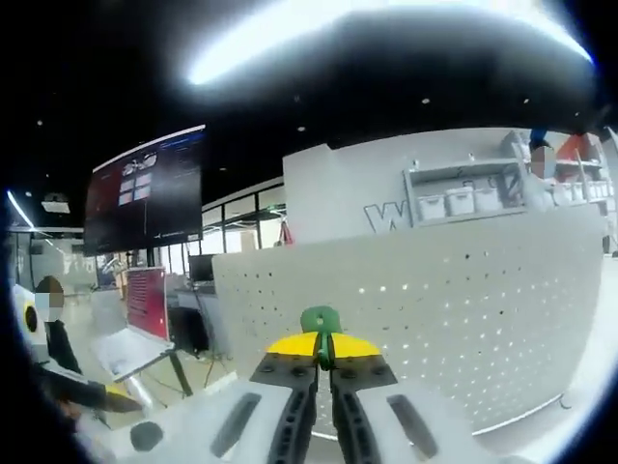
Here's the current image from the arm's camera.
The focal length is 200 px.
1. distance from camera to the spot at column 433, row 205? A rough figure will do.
1.9 m.
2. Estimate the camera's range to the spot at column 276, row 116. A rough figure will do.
2.1 m.
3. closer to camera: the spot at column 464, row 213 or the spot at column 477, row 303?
The spot at column 477, row 303.
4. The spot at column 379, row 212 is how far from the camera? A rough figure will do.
2.7 m.
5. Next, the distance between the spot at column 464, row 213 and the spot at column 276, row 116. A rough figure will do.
2.4 m.
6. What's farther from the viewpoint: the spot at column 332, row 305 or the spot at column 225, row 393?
The spot at column 332, row 305.
